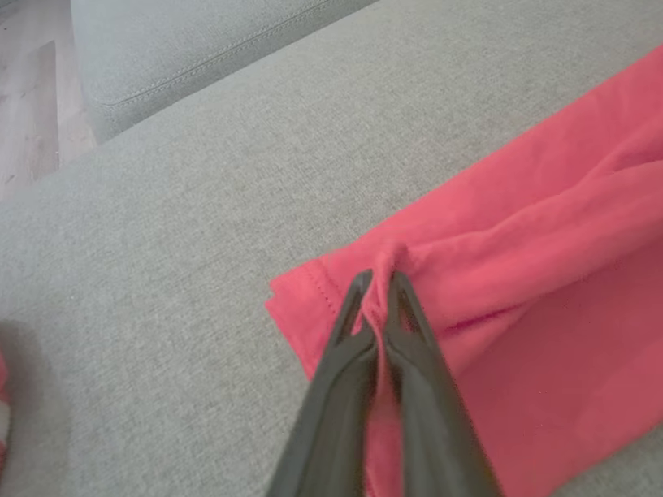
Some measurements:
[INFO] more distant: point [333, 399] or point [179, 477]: point [179, 477]
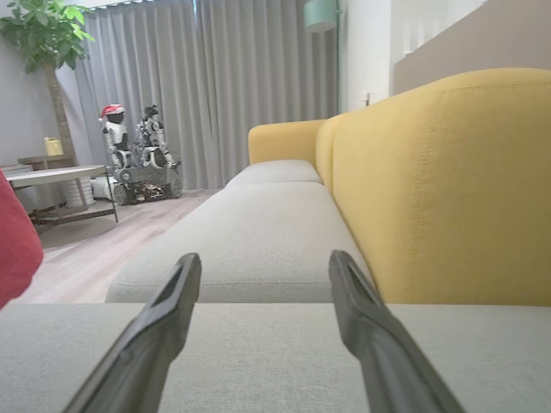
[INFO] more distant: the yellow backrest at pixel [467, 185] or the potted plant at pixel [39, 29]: potted plant
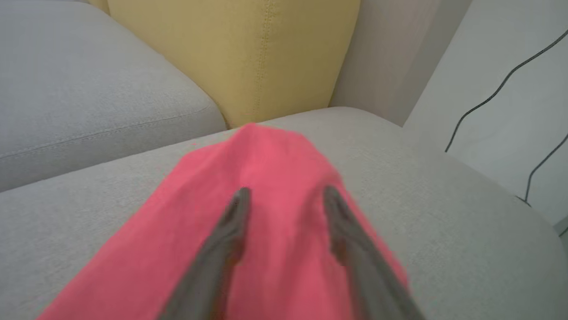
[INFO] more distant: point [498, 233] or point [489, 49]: point [489, 49]
